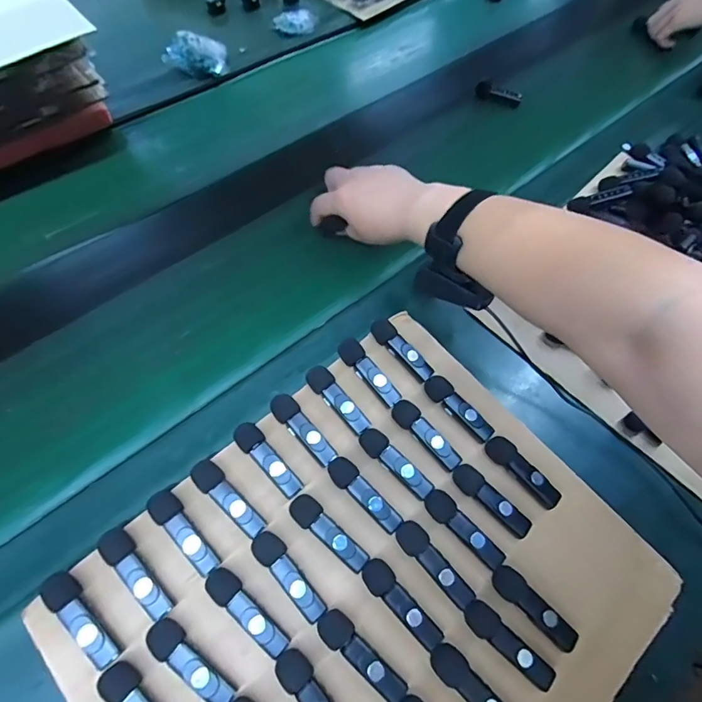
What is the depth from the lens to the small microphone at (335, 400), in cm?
35.1
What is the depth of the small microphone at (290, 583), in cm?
29.8
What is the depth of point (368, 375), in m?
0.36
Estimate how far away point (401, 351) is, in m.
0.37
